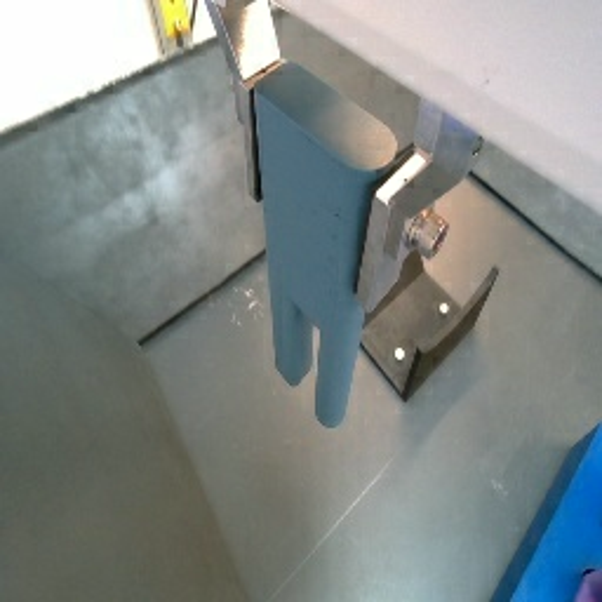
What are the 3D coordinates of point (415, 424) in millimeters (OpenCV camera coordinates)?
(125, 94, 379)

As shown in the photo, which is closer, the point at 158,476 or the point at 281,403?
the point at 158,476

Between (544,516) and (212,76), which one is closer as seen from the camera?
(544,516)

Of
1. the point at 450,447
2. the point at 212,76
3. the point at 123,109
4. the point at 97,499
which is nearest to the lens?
the point at 97,499

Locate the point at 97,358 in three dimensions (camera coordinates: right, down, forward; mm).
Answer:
(-196, 41, 365)

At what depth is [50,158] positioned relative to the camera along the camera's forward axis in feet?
1.273

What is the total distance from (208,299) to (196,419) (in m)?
0.121

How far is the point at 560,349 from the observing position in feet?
1.360

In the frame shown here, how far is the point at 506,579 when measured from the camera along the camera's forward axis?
297mm

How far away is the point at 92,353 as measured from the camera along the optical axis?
0.364 m

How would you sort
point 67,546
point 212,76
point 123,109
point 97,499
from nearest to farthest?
point 67,546, point 97,499, point 123,109, point 212,76

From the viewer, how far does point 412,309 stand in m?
0.438

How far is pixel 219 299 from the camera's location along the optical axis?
0.461 metres

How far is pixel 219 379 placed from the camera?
409 millimetres

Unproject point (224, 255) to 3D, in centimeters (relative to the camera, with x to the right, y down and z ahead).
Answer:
(-8.7, -4.6, 46.3)

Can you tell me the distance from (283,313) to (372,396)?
22.8 cm

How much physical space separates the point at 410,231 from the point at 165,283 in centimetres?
37.9

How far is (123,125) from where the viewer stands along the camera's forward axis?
0.416m

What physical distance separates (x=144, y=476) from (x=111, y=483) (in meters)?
0.030

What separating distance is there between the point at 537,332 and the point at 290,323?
0.364 m

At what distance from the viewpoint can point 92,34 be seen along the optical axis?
0.471m

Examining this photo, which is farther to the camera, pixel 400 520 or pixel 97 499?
pixel 400 520

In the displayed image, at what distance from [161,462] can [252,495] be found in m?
0.088
